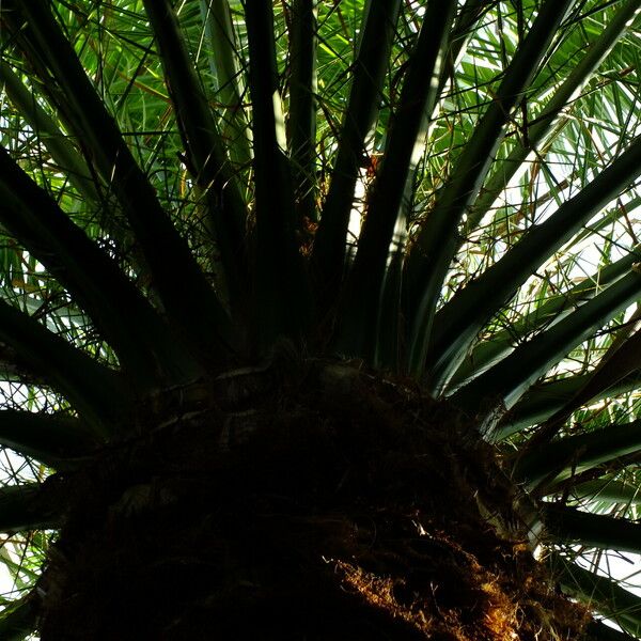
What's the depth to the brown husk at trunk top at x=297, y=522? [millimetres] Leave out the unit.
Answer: 1817
